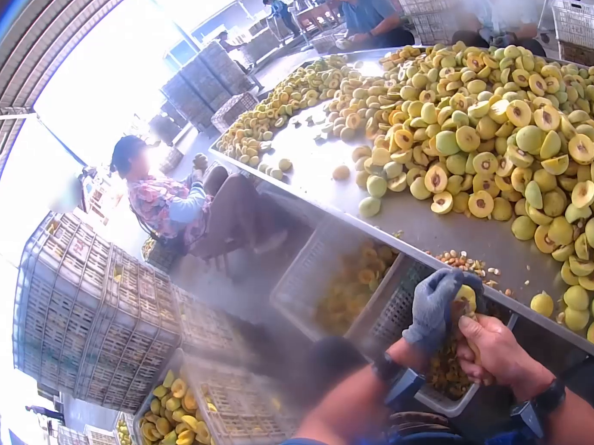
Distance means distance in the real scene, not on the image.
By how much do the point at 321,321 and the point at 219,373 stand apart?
463 millimetres

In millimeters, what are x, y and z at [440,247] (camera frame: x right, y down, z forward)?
(326, 54, 539)

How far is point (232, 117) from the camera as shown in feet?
7.386

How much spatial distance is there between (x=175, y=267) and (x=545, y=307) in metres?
2.511

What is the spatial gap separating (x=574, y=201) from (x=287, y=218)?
1348 millimetres

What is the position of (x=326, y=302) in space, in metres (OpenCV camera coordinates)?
(0.113, 0.316, 1.011)

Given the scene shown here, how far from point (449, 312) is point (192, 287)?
2217mm

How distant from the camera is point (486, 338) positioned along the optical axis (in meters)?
0.250

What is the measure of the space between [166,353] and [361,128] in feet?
3.363

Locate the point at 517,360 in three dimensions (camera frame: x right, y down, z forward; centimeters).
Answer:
(26.7, 17.4, 21.0)

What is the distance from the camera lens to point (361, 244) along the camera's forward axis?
3.160 ft

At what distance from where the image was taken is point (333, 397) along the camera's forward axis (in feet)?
1.047

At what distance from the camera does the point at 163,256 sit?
8.031 feet

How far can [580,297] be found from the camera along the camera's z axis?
0.858ft

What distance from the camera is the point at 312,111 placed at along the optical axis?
4.321 feet

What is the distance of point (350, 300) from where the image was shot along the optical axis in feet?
3.013

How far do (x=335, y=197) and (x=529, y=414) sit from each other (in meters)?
0.755

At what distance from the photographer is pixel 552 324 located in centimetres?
26.7
